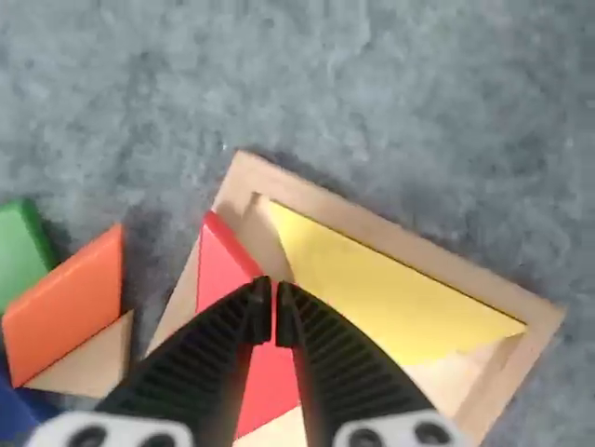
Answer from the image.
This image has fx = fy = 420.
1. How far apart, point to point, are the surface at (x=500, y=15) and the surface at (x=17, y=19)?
About 16.3cm.
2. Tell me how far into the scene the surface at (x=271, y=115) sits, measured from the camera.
About 14.2cm.
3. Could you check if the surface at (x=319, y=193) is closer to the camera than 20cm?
Yep.
